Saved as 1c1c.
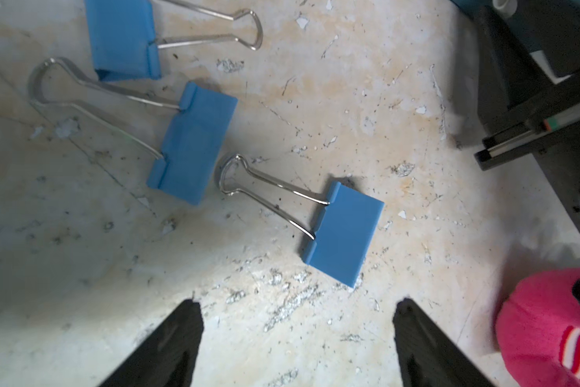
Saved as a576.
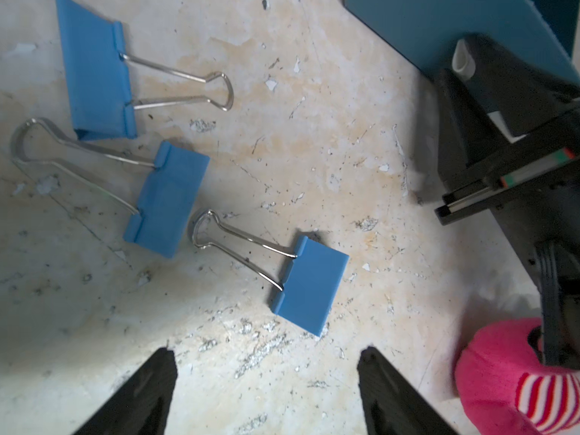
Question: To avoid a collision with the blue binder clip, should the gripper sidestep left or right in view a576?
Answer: right

